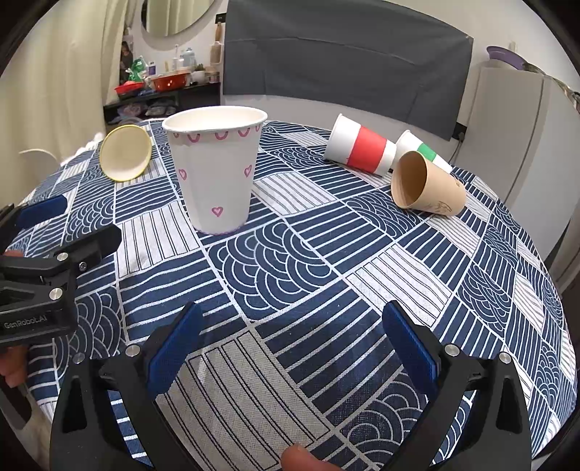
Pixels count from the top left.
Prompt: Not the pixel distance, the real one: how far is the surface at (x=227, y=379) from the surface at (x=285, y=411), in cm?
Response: 3 centimeters

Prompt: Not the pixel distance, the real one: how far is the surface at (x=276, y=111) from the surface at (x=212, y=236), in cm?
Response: 99 centimeters

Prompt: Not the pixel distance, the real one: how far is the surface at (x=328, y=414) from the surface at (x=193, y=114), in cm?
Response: 22 centimeters

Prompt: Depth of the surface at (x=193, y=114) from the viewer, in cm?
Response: 15 centimeters

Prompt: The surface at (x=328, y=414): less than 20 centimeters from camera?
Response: Yes

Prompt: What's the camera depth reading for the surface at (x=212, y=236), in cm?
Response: 17 centimeters

